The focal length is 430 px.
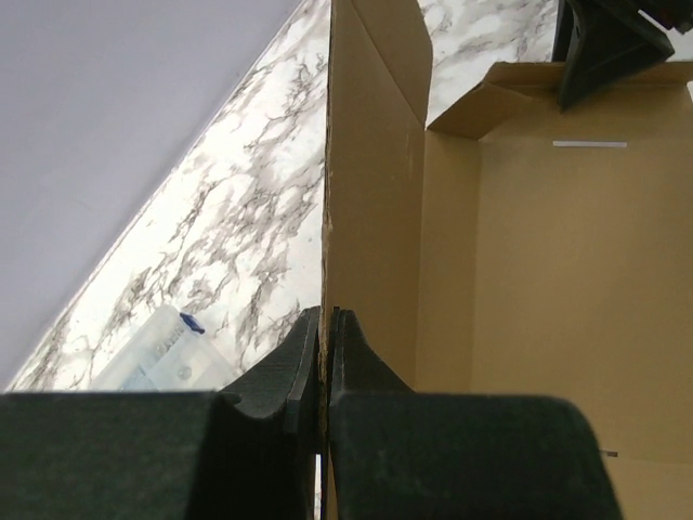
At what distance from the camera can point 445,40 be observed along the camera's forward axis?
544 millimetres

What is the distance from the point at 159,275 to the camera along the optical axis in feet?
1.815

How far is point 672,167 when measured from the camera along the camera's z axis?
346mm

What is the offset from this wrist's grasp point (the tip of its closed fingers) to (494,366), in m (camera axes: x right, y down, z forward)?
(0.132, 0.069, 0.217)

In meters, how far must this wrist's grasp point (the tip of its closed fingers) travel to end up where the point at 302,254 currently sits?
0.358

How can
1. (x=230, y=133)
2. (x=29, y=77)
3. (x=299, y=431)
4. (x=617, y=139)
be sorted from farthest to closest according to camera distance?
1. (x=230, y=133)
2. (x=29, y=77)
3. (x=617, y=139)
4. (x=299, y=431)

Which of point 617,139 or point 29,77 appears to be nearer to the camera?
point 617,139

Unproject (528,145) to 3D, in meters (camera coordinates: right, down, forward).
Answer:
(0.156, -0.104, 0.369)

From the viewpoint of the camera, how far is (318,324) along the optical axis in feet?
0.414

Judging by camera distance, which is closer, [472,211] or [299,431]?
[299,431]

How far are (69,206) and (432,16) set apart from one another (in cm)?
53.1

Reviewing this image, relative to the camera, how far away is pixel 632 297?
35.0cm

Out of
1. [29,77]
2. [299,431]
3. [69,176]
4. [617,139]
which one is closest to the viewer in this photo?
[299,431]

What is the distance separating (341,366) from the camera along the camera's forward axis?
3.62 inches

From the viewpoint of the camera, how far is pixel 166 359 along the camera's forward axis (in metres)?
0.459

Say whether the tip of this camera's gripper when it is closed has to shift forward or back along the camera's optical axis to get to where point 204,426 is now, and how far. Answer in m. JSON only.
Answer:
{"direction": "back", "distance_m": 0.113}

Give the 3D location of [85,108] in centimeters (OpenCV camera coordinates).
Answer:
(-30.8, -18.2, 48.8)

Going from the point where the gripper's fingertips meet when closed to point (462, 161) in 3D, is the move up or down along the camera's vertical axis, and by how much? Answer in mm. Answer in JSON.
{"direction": "up", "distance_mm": 111}

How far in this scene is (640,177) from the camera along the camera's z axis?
351 mm

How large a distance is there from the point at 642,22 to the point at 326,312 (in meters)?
0.288

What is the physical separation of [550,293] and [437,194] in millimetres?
129

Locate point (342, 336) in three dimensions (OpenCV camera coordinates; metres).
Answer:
(-0.002, 0.019, 0.113)

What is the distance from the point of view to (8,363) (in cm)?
56.3

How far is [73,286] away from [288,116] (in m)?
0.380

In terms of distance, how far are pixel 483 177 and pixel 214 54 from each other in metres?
0.431

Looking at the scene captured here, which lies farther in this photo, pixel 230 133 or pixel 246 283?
pixel 230 133

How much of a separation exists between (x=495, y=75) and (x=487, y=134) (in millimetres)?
55
